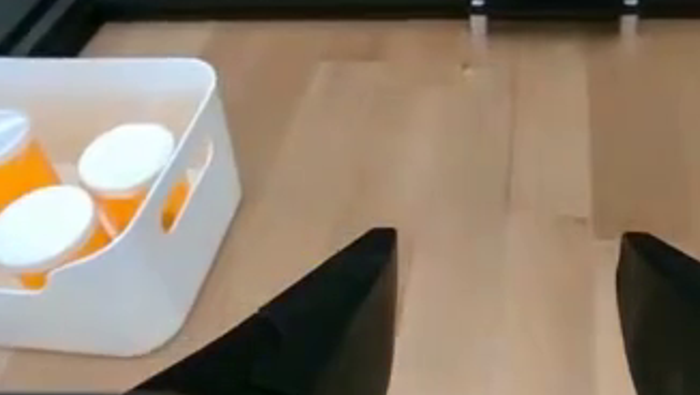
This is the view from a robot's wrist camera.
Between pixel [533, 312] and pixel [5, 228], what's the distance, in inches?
9.5 inches
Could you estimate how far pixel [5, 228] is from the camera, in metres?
0.329 metres
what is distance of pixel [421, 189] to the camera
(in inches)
15.6 inches
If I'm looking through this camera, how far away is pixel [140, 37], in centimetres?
55.8 centimetres
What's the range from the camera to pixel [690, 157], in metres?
0.375 metres
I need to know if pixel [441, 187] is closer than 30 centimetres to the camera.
No
